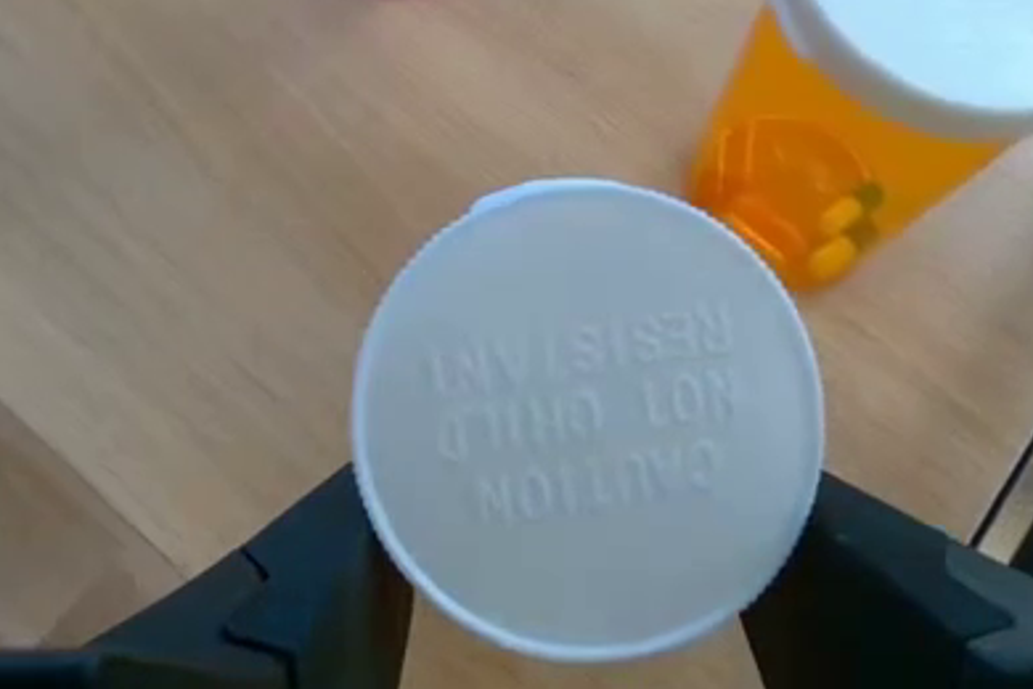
1. What's the range from the camera to the white cap in m? Just the number.
0.080
2. Please work out how wide the white cap is. Answer in m. Just the number.
0.044
